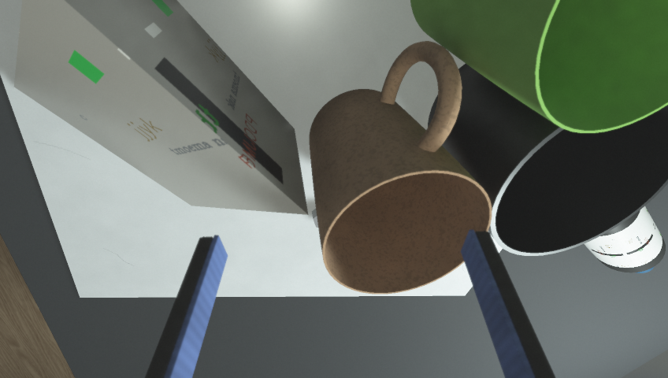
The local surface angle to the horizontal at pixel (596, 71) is 89°.
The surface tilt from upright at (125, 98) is 49°.
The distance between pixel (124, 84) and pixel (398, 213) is 17.9 cm.
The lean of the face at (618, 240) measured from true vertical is 73°.
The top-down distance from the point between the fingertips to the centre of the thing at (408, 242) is 6.3 cm.
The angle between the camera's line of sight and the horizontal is 51°.
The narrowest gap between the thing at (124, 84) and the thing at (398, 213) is 0.6 cm.
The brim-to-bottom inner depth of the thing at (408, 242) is 10.5 cm.
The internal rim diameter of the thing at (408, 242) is 8.7 cm.
